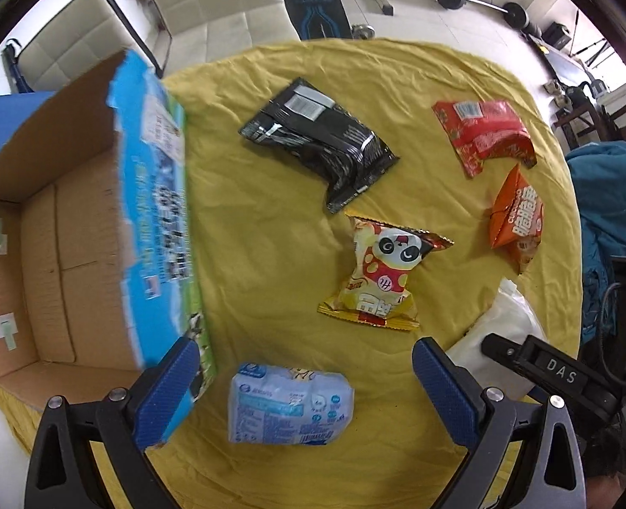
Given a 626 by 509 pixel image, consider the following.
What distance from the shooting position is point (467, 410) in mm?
63

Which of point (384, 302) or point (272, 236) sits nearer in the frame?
point (384, 302)

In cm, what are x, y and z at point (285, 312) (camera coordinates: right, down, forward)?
(-2.2, 4.7, 20.6)

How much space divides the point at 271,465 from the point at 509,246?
318 mm

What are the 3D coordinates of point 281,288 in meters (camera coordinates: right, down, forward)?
(-0.025, 0.027, 0.207)

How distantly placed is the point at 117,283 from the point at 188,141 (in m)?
0.149

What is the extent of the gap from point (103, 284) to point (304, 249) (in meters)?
0.202

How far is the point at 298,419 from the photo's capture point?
16.3 centimetres

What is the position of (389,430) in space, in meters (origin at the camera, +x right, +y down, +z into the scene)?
(0.074, 0.166, 0.199)

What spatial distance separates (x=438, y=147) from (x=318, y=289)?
17.3 cm

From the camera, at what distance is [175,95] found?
19.7 centimetres

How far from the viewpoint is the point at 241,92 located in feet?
0.659

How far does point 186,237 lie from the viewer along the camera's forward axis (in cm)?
18.9

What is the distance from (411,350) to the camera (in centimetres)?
20.3

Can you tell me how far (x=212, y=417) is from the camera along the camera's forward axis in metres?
0.195

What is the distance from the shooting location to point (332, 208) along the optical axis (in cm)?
20.5

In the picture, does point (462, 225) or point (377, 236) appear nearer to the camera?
point (377, 236)

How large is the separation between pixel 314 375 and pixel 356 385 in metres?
0.042

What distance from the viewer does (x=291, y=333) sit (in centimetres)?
20.5

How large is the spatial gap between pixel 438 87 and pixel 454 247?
171 mm

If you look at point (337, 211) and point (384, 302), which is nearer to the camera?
point (384, 302)
